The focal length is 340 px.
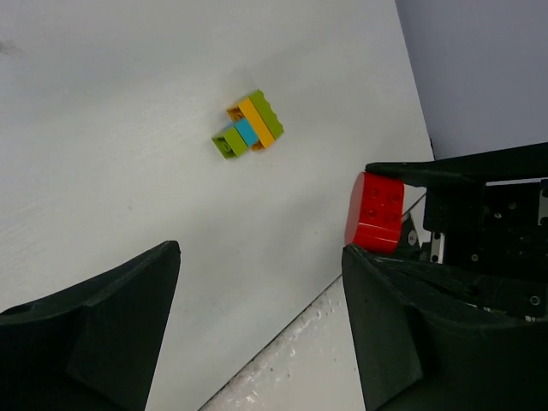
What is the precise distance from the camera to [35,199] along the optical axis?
0.31 meters

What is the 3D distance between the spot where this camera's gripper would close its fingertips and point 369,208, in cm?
12.0

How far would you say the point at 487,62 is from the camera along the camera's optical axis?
60.4 cm

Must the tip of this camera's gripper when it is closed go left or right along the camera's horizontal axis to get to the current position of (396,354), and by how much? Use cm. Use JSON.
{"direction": "right", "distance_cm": 3.7}

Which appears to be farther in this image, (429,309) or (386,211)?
(386,211)

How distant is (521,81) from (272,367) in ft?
2.10

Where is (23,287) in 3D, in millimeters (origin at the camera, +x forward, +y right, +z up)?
(304, -228, -70)

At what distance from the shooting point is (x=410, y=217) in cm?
66.9

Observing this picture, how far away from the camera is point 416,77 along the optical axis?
0.71 metres

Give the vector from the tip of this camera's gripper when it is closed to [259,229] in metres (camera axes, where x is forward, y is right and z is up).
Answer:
(0.307, -0.011, -0.008)

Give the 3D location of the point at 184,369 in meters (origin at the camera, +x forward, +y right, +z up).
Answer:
(0.402, -0.104, -0.192)

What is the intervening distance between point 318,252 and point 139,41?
36.9cm

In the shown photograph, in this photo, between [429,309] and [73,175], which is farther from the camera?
[73,175]

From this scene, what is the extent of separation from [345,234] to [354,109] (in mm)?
355

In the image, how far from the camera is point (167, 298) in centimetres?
13.4

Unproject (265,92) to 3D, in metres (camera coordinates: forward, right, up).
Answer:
(0.451, -0.007, 0.159)

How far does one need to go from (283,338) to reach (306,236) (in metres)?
0.15

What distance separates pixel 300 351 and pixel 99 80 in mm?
448

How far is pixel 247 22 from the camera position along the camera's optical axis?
0.43 metres

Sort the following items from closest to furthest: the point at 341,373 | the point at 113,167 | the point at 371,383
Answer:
the point at 371,383, the point at 113,167, the point at 341,373

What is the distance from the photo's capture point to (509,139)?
2.112 feet

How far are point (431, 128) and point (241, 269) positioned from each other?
0.56 metres

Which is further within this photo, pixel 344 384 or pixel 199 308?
pixel 344 384

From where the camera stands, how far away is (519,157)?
0.733ft

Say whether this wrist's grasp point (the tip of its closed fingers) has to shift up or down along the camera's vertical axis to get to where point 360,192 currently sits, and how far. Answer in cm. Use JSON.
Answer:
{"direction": "up", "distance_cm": 3.1}

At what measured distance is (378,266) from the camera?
11.2 cm

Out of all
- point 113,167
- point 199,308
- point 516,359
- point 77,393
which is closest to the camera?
point 516,359
